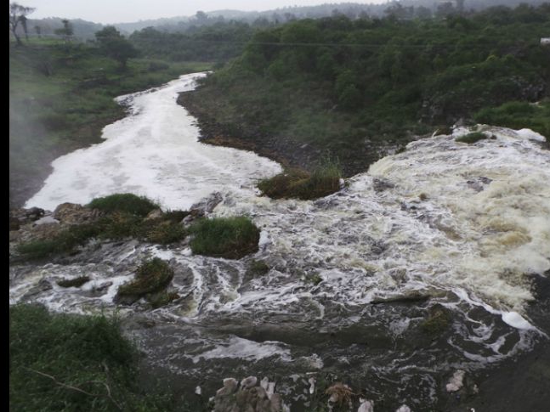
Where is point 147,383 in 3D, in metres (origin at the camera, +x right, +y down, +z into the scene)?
(-1.98, 2.76, 5.98)

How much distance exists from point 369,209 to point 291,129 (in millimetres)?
10693

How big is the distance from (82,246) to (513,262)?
10807mm

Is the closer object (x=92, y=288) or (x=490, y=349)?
(x=490, y=349)

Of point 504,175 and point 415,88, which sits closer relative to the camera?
point 504,175

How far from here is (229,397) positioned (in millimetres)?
5623

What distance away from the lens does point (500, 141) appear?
48.5 ft

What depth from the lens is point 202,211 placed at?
40.3 feet

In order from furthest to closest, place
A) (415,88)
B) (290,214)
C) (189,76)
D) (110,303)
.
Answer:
(189,76)
(415,88)
(290,214)
(110,303)

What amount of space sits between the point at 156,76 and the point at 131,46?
6279mm

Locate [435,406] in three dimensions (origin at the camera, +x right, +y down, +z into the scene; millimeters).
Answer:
(2325, 2902, 5478)

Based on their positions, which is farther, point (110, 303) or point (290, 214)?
point (290, 214)

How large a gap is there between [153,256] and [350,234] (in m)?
5.11

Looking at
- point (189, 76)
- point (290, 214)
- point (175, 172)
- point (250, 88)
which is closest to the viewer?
point (290, 214)

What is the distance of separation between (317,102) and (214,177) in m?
10.4

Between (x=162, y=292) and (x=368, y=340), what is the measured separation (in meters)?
4.49

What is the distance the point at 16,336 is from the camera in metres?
5.51

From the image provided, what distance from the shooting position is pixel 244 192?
542 inches

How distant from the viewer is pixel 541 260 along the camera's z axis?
822 centimetres

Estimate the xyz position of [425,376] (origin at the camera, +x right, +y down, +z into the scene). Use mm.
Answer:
(2370, 2690, 5965)

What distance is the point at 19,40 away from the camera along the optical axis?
137 ft

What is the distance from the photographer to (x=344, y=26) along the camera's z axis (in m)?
30.4

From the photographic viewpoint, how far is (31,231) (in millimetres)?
11502
